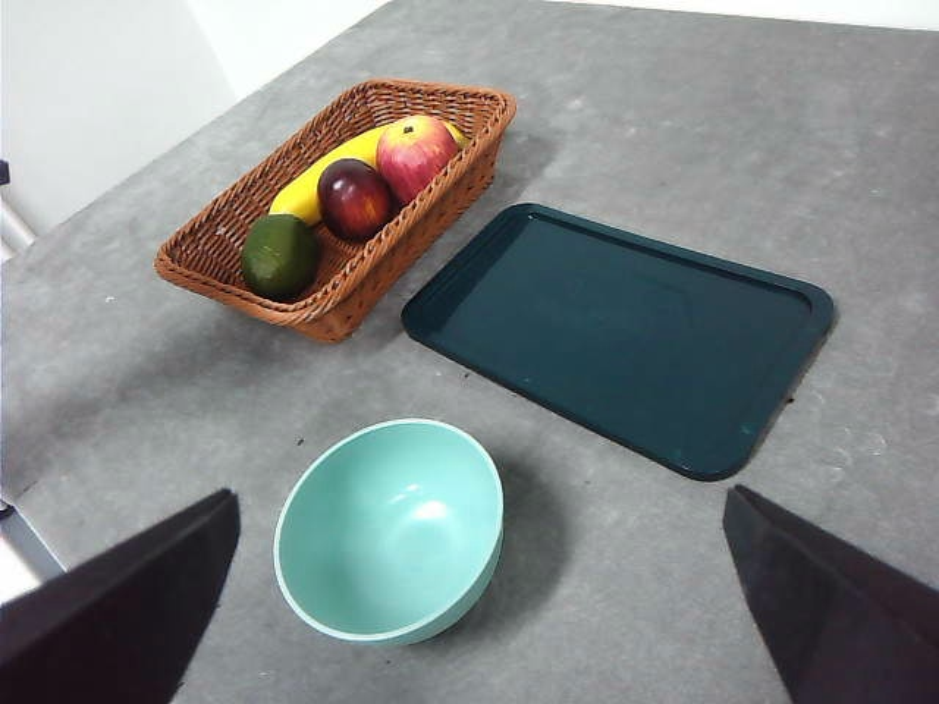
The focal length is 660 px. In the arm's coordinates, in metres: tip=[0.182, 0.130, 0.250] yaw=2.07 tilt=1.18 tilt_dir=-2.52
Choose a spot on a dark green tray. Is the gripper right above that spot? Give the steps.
Dark green tray: pixel (624, 330)
Spot straight below the gripper: below the picture
Offset right in the picture ≈ 0.042 m
Offset up in the picture ≈ 0.262 m
Picture right, in the arm's axes = (cos(yaw), sin(yaw)) = (cos(2.07), sin(2.07)) = (-0.479, 0.878)
Picture up, in the arm's axes = (-sin(yaw), cos(yaw)) = (-0.878, -0.479)
Move = offset right * picture right + offset up * picture up = 0.042 * (-0.479, 0.878) + 0.262 * (-0.878, -0.479) = (-0.250, -0.089) m
Target = tip + move = (0.182, 0.130) + (-0.250, -0.089) = (-0.068, 0.041) m
Length of the move = sqrt((-0.250)^2 + (-0.089)^2) = 0.265 m
Lined up (within 0.02 m)? 0.265 >= 0.02, so no
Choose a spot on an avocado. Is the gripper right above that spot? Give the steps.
Avocado: pixel (280, 254)
Spot straight below the gripper: below the picture
Offset right in the picture ≈ -0.203 m
Offset up in the picture ≈ 0.346 m
Picture right, in the arm's axes = (cos(yaw), sin(yaw)) = (cos(2.07), sin(2.07)) = (-0.479, 0.878)
Picture up, in the arm's axes = (-sin(yaw), cos(yaw)) = (-0.878, -0.479)
Move = offset right * picture right + offset up * picture up = -0.203 * (-0.479, 0.878) + 0.346 * (-0.878, -0.479) = (-0.207, -0.344) m
Target = tip + move = (0.182, 0.130) + (-0.207, -0.344) = (-0.025, -0.214) m
Length of the move = sqrt((-0.207)^2 + (-0.344)^2) = 0.401 m
Lined up (within 0.02 m)? 0.401 >= 0.02, so no
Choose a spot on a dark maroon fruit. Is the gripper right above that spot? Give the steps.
Dark maroon fruit: pixel (355, 198)
Spot straight below the gripper: below the picture
Offset right in the picture ≈ -0.146 m
Offset up in the picture ≈ 0.394 m
Picture right, in the arm's axes = (cos(yaw), sin(yaw)) = (cos(2.07), sin(2.07)) = (-0.479, 0.878)
Picture up, in the arm's axes = (-sin(yaw), cos(yaw)) = (-0.878, -0.479)
Move = offset right * picture right + offset up * picture up = -0.146 * (-0.479, 0.878) + 0.394 * (-0.878, -0.479) = (-0.276, -0.317) m
Target = tip + move = (0.182, 0.130) + (-0.276, -0.317) = (-0.094, -0.187) m
Length of the move = sqrt((-0.276)^2 + (-0.317)^2) = 0.420 m
Lined up (within 0.02 m)? 0.420 >= 0.02, so no
